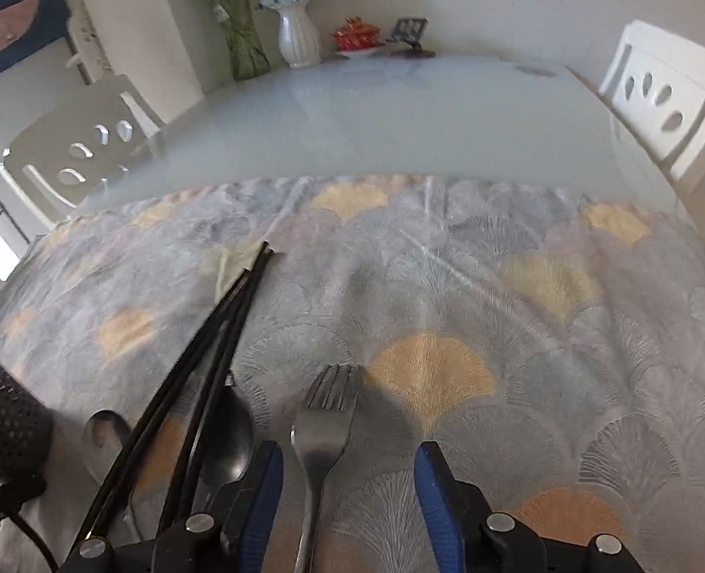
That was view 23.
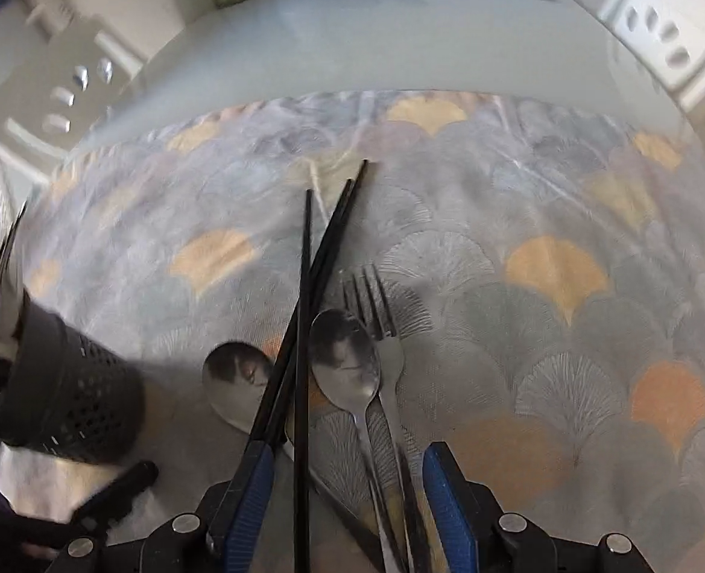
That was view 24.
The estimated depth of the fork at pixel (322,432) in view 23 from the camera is 0.138m.
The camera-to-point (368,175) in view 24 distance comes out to 0.232m.
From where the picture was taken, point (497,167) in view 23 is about 0.294m away.
